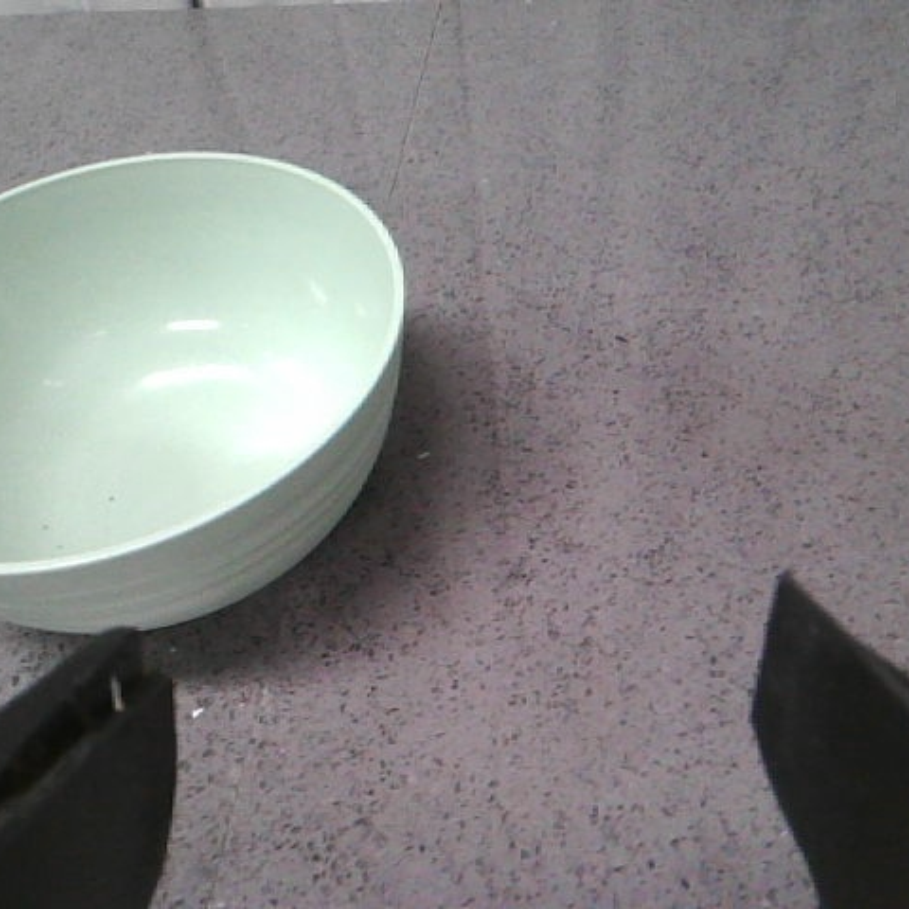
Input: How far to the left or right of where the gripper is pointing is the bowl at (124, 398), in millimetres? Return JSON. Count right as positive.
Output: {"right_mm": -137}
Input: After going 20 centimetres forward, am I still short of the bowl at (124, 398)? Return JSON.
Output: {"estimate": true}
